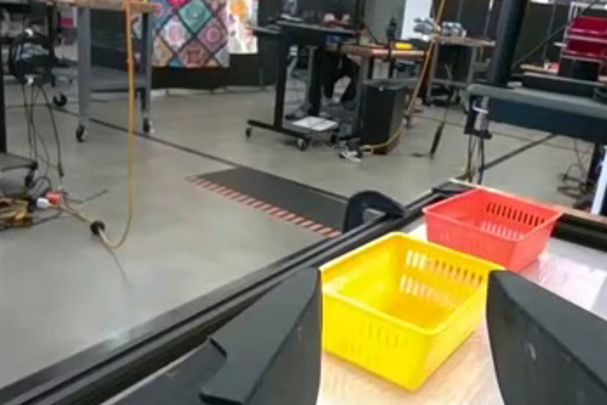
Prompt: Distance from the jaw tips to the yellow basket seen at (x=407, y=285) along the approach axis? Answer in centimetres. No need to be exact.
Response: About 37 centimetres.

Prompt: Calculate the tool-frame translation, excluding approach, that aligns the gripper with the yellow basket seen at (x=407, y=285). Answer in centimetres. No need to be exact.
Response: Right 4 centimetres and down 20 centimetres.

